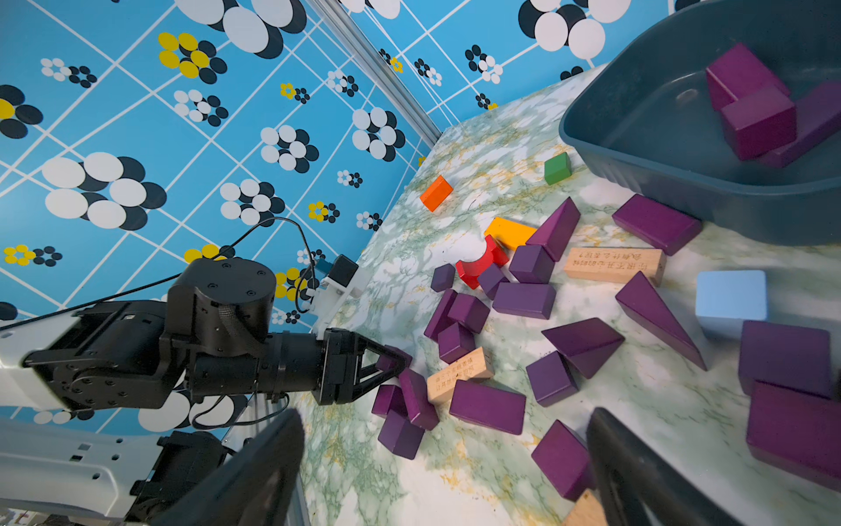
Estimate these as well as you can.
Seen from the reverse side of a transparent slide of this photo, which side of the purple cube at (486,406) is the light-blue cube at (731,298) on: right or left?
left
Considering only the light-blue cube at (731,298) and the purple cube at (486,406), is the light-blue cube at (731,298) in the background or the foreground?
the foreground
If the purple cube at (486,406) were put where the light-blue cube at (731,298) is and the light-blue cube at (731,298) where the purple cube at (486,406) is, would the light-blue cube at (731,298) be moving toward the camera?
no
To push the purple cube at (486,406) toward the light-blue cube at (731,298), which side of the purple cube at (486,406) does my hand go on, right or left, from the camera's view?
left
